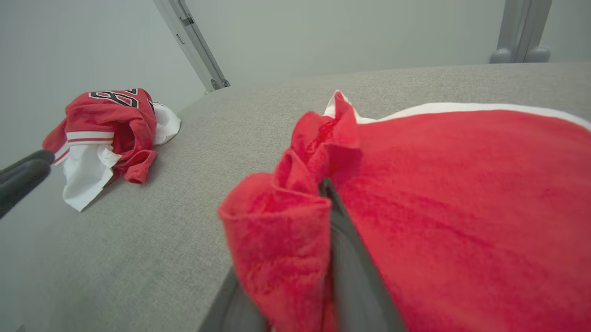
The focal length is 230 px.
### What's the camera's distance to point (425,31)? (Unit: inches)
21.4 inches

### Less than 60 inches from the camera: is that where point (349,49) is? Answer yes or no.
Yes

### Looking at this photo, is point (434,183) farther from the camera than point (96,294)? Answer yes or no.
No

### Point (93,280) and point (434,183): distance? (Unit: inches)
11.8 inches

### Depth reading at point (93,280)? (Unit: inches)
8.3 inches

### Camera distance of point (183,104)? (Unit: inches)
34.0 inches

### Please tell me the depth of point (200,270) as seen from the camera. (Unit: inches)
6.7 inches

